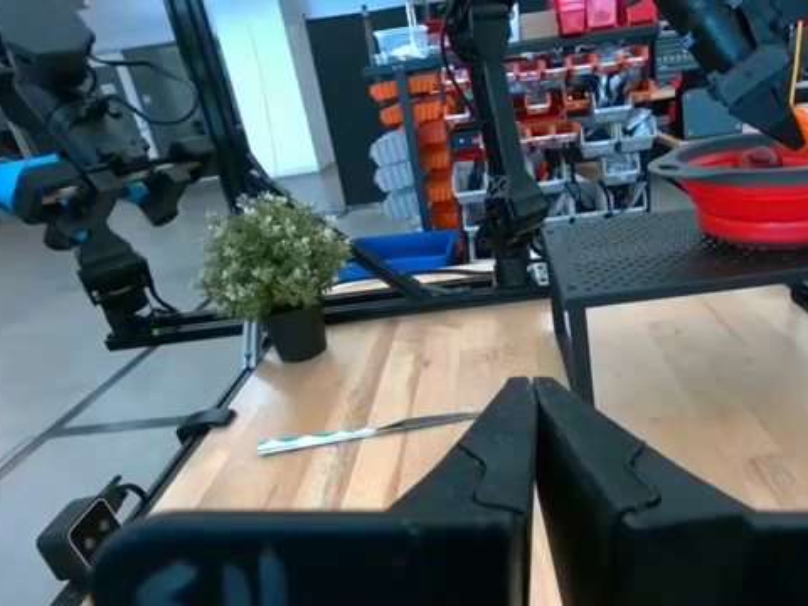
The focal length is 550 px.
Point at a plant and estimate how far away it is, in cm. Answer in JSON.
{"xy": [276, 251], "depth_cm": 63.1}
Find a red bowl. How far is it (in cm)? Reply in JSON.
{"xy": [793, 204], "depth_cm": 45.0}
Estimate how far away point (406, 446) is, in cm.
52.8
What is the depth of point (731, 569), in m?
0.037
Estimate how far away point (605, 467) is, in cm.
6.8
